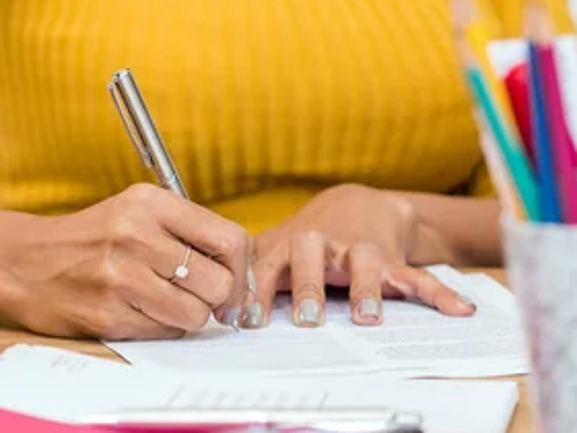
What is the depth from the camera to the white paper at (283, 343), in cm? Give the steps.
Edges: (109, 345), (526, 345)
Real span across the view ~ 20.7 cm
Span in pixels = 526 - 109 = 417 px
Focal length ~ 2940 px
Depth = focal length * real span / span in pixels = 2940 * 20.7 / 417 = 145.9 cm
